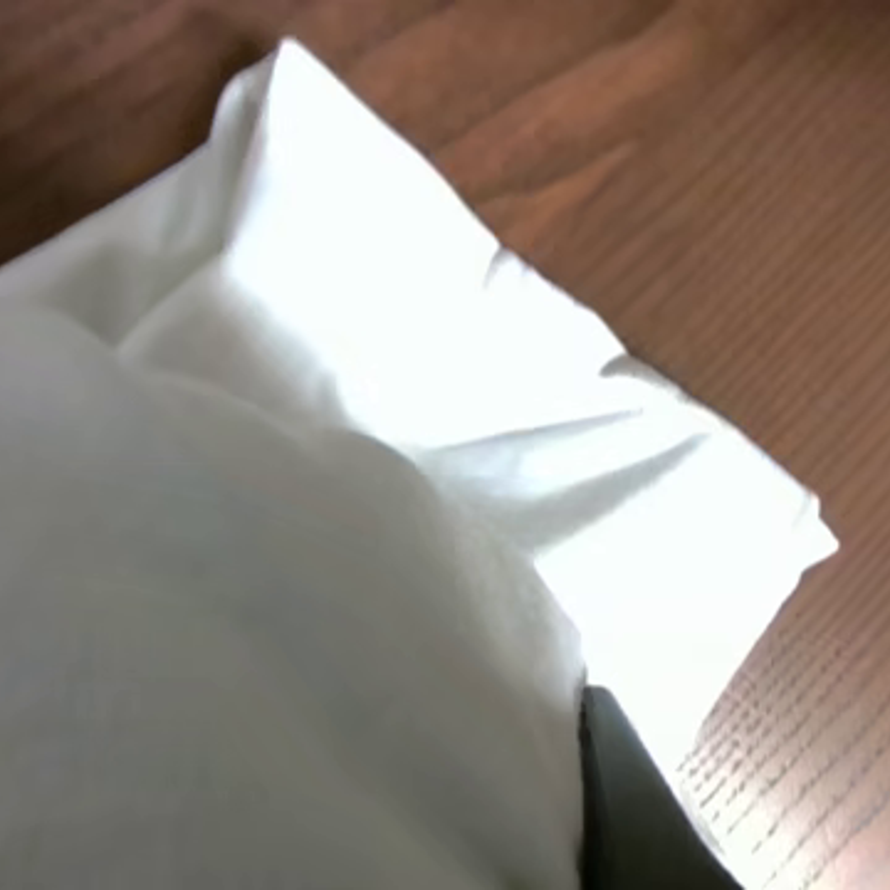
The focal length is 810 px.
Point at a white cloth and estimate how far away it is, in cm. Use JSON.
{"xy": [295, 275], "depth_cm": 16.9}
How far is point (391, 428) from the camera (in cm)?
17.6
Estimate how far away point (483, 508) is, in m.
0.18
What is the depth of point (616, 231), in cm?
19.1
